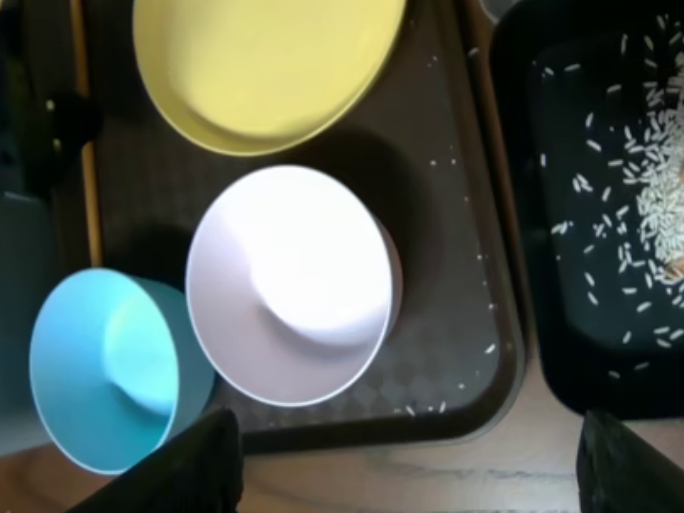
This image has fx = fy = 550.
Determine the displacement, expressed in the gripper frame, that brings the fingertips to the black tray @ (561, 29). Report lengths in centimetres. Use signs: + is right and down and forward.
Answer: 7.3, -6.1, 20.8
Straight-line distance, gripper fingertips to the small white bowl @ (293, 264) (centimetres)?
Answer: 23.2
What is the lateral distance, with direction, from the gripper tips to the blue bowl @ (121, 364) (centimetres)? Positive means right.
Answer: -19.1
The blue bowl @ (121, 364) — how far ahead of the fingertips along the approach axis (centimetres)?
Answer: 23.0
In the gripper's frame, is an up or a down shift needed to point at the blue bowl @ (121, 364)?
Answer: down
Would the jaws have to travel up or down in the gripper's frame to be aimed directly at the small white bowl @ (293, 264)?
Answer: down
